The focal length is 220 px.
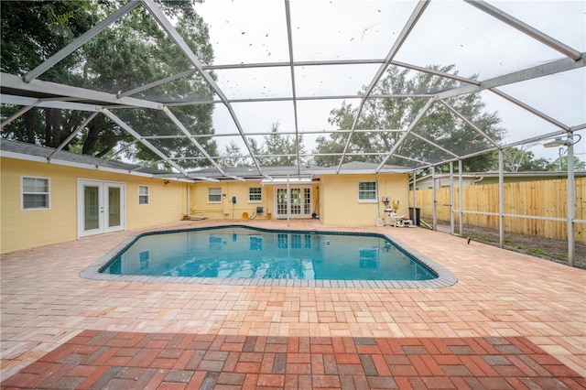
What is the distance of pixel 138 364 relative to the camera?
194cm

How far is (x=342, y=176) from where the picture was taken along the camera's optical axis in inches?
428

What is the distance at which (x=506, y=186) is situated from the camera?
320 inches

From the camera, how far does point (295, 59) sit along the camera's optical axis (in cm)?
389

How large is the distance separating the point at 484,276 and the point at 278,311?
3757 mm

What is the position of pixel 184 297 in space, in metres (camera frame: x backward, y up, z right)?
(-3.14, -1.45, -1.52)

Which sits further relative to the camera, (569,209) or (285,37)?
(569,209)

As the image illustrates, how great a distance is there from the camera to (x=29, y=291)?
334cm

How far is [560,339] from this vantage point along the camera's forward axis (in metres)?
2.27

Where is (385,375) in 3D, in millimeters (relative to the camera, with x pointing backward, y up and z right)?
(-1809, -1462, 751)

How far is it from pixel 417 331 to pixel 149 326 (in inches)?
114

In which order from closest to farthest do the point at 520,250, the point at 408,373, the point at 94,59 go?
the point at 408,373 < the point at 94,59 < the point at 520,250

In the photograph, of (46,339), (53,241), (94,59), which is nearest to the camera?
(46,339)

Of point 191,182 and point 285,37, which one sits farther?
point 191,182

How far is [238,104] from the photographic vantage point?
18.1 feet

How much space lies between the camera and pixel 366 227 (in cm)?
1003

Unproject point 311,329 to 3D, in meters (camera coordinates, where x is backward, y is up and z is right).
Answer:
(-2.43, -1.45, 0.20)

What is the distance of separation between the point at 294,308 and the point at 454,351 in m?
1.69

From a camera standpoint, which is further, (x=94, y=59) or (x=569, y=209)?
(x=569, y=209)

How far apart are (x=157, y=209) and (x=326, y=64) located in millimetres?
11083

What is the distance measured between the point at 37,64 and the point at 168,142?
4.59m

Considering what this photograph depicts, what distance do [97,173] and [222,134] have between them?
17.6 ft

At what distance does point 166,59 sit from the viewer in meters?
3.84
